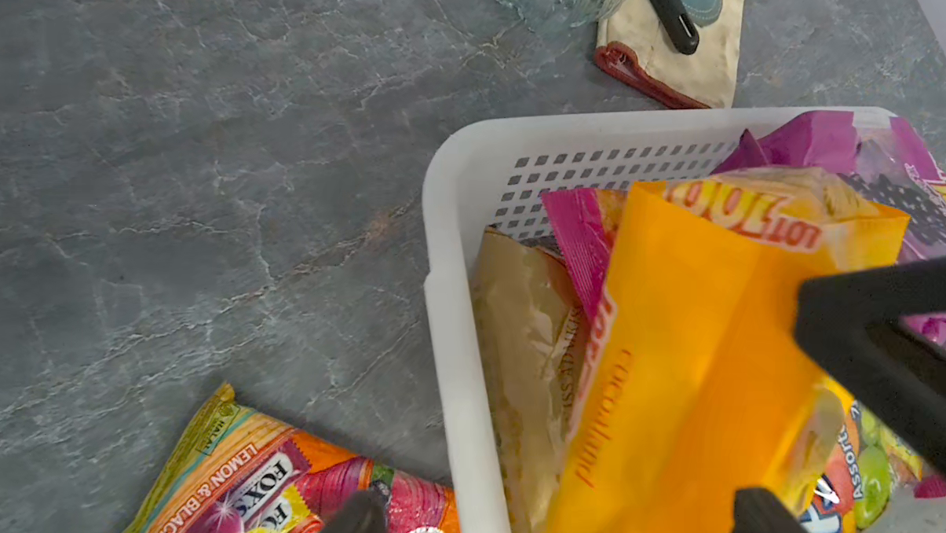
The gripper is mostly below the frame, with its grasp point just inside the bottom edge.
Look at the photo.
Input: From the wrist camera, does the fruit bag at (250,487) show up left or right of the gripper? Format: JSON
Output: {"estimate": "left"}
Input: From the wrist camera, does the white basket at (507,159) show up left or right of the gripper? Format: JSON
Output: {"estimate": "left"}
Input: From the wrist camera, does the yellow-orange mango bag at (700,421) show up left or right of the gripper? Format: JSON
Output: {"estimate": "right"}
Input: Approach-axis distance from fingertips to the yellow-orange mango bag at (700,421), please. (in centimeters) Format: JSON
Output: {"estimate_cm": 3.5}
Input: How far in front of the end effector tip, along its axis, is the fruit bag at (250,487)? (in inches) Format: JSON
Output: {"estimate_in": 3.7}
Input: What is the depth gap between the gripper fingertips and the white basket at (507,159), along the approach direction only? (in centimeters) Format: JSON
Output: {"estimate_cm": 17.3}
